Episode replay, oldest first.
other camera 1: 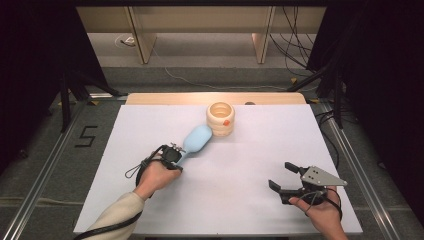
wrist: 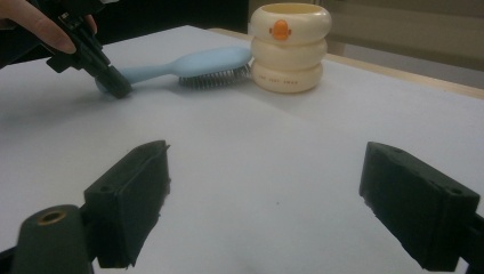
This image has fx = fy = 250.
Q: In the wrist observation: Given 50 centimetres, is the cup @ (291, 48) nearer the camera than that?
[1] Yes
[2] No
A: 1
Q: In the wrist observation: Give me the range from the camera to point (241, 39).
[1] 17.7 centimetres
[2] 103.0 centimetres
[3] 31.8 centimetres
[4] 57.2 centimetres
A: 4
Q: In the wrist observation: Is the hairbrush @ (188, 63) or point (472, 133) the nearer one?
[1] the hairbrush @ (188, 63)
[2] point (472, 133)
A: 2
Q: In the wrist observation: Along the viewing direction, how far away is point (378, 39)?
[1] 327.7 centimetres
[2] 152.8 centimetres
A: 2
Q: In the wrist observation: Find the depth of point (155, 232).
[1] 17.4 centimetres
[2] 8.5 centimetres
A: 1
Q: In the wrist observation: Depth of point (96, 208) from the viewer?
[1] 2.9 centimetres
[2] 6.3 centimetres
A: 2
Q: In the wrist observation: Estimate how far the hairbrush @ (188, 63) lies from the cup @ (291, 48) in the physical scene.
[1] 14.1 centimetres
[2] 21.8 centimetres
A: 1
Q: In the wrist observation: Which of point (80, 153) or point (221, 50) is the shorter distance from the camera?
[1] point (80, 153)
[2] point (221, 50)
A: 1
